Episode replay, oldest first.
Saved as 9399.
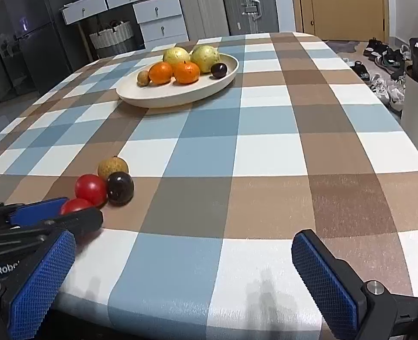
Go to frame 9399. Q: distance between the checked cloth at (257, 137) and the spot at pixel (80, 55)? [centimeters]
around 240.1 cm
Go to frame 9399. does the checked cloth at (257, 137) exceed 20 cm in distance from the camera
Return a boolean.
true
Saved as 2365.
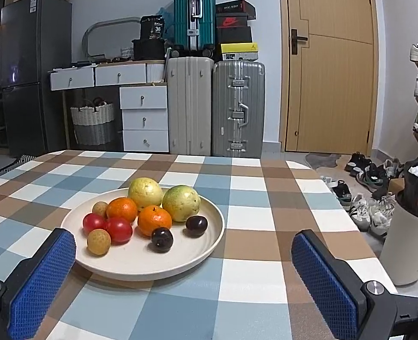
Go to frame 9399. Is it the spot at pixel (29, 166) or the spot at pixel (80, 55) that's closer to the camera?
the spot at pixel (29, 166)
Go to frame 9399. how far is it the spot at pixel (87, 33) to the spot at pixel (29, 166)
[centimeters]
around 215.2 cm
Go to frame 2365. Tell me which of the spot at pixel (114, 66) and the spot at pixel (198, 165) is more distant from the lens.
the spot at pixel (114, 66)
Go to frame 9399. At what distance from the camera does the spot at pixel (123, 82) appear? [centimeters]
around 41.3 cm
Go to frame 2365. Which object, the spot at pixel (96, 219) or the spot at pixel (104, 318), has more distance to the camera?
the spot at pixel (96, 219)
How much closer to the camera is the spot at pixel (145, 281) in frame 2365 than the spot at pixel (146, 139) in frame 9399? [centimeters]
5.8 cm
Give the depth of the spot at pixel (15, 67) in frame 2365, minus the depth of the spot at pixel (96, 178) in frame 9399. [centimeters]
152.5 cm
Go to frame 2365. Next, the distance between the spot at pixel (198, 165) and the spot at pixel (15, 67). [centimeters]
around 223.0 cm
